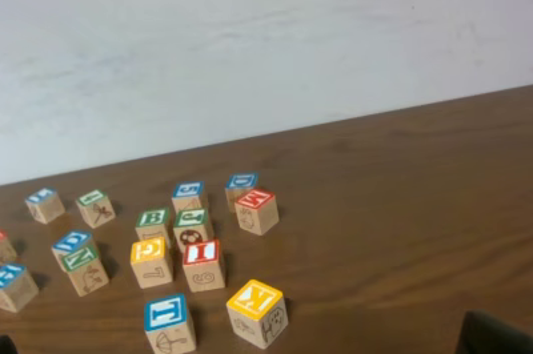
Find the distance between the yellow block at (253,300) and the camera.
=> 303 millimetres
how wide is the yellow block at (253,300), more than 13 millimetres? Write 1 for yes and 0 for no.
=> 1
